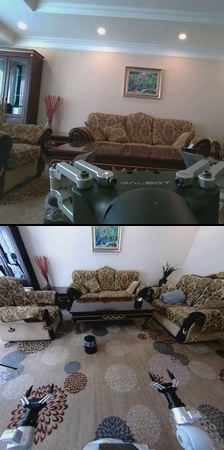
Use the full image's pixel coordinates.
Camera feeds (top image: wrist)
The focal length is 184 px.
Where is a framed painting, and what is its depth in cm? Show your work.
Position in the image: (142, 82)
Edge pixels: (124, 81), (161, 84)
Span in pixels = √((161 − 124)² + (84 − 81)²) = 37 px
True span ≈ 77.7 cm
Distance from the camera = focal length × true span ÷ span in pixels = 184 × 77.7 ÷ 37 = 386.4 cm
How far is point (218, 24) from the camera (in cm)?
298.4
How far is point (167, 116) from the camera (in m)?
3.89
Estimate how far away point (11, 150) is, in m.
1.84
